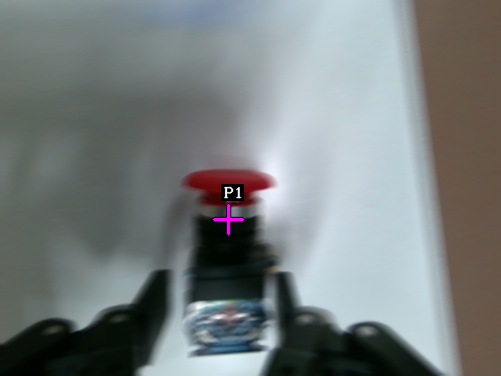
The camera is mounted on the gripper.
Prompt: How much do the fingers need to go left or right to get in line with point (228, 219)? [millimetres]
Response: 3 mm to the right.

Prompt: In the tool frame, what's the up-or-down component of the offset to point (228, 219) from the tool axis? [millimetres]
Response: 39 mm up.

